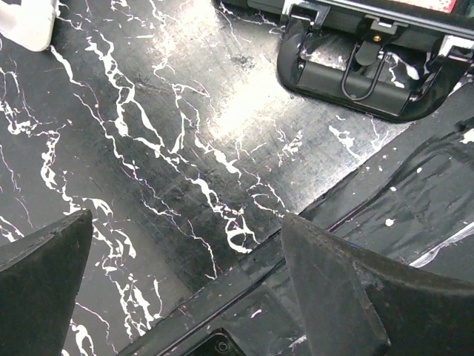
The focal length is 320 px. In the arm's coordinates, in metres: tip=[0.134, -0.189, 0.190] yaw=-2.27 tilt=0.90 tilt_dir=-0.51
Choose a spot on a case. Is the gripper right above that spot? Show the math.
Case: pixel (463, 44)
Going straight down, the gripper lands at: (228, 198)
Gap right in the picture ≈ 0.177 m
Gap up in the picture ≈ 0.117 m
Picture right, in the arm's axes = (cos(yaw), sin(yaw)) = (cos(-2.27), sin(-2.27)) = (-0.644, -0.765)
Picture up, in the arm's axes = (-sin(yaw), cos(yaw)) = (0.765, -0.644)
Move = gap right · picture right + gap up · picture up = 0.177 · (-0.644, -0.765) + 0.117 · (0.765, -0.644) = (-0.024, -0.211) m
New position = tip + move = (0.134, -0.189) + (-0.024, -0.211) = (0.110, -0.400) m
Distance to move = √((-0.024)² + (-0.211)²) = 0.212 m
Lined up (within 0.02 m)? 0.212 ≥ 0.02, so no
